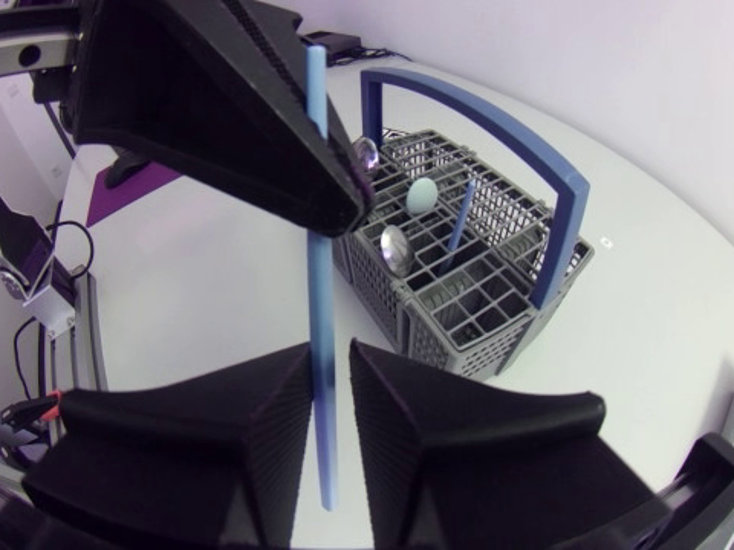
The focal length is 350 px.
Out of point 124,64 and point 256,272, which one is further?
point 256,272

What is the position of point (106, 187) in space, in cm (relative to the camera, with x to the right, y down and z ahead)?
(-56.4, -18.7, 58.4)

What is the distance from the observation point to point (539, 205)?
260 millimetres

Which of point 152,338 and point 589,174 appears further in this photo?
point 589,174

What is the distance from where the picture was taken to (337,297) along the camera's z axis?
37.1 centimetres

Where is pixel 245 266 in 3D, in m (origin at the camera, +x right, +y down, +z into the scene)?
(-0.148, -0.010, 0.408)

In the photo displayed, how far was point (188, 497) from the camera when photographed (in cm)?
3.4

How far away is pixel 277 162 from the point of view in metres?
0.068

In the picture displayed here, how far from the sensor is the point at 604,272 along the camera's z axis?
1.164ft

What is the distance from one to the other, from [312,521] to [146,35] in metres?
0.313

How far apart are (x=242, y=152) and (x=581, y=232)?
45.5 centimetres

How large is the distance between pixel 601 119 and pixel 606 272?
1.224 feet

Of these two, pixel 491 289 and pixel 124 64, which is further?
pixel 491 289

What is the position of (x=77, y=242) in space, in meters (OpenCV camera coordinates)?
(-0.537, -0.054, 0.481)

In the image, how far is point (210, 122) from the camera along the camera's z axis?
0.220 ft

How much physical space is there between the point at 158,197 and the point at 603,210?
0.730 m

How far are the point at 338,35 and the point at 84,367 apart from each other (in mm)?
1104

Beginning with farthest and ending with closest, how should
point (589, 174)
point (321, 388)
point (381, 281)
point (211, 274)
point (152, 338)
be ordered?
point (589, 174), point (211, 274), point (152, 338), point (381, 281), point (321, 388)

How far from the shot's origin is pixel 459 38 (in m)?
0.670

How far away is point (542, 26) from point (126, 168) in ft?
2.943

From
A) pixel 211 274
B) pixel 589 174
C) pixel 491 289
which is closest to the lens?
pixel 491 289

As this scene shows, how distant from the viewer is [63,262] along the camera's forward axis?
1.481 feet

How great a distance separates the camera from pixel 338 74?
2.649 feet
